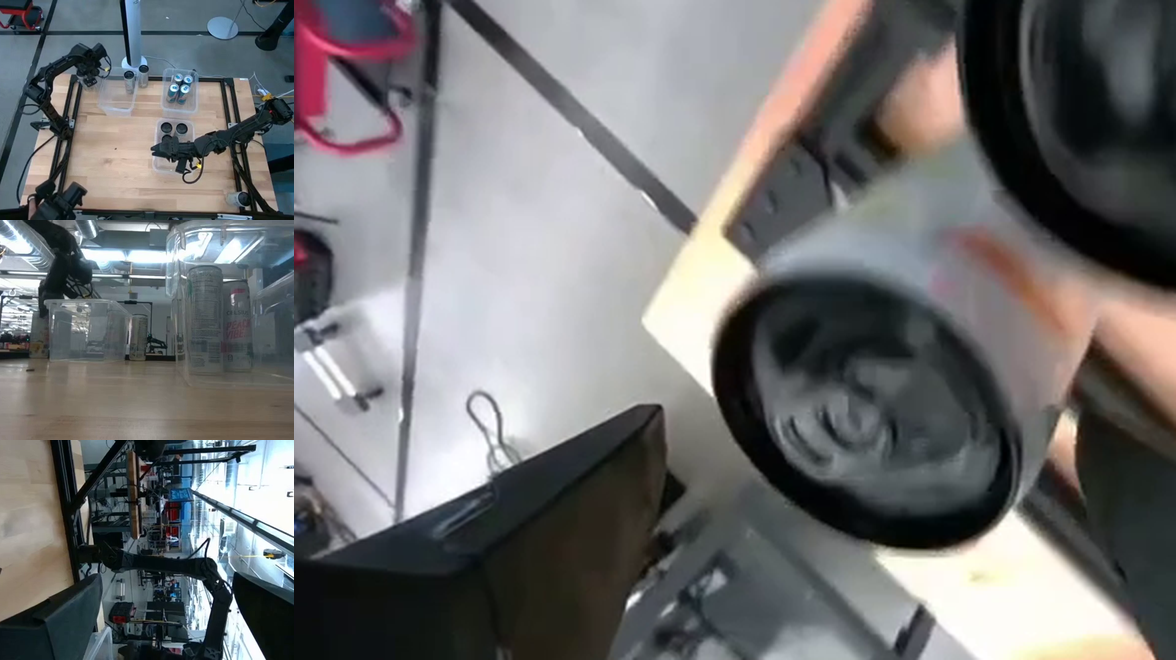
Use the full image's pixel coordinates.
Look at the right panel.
Input: What distance separates the surface at (517, 531) from the camera?
Options: 7 cm | 2 cm | 1 cm | 3 cm
Output: 7 cm
Input: Compute the depth of the silver can located at (875, 405) in camera coordinates.
Options: 11 cm | 7 cm | 4 cm | 17 cm
Output: 11 cm
Input: Camera-to-surface at (519, 48) range?
Options: 155 cm | 94 cm
Output: 155 cm
Input: Please give distance of the surface at (683, 66) from the silver can located at (875, 405).
Options: 130 cm | 69 cm | 36 cm
Output: 130 cm
Input: what is distance of the surface at (529, 522) to the camera
Options: 3 cm | 7 cm
Output: 7 cm
Input: Is the separation between the surface at (428, 248) and the camera under 500 cm?
Options: No | Yes
Output: Yes
Input: Find the depth of the surface at (820, 199).
Options: 8 cm | 24 cm | 5 cm | 14 cm
Output: 24 cm
Input: What's the range from the camera to the surface at (699, 124)?
Options: 286 cm | 133 cm
Output: 133 cm
